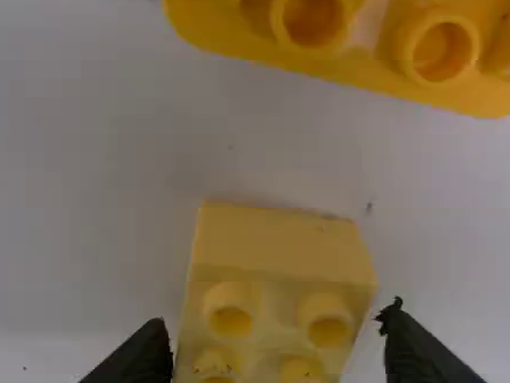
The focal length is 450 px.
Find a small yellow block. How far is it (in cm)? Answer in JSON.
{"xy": [282, 285], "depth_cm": 7.8}
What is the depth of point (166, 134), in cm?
8.4
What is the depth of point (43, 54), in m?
0.075
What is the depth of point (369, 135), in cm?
8.6
